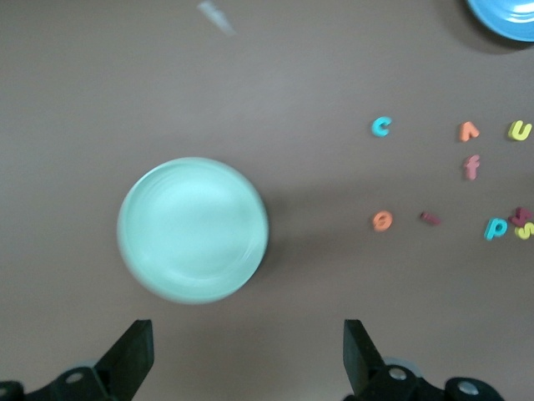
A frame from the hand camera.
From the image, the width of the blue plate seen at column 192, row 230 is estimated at 20.3 cm.
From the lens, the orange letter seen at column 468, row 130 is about 43.6 cm away.
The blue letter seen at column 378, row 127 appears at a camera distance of 43.1 cm.
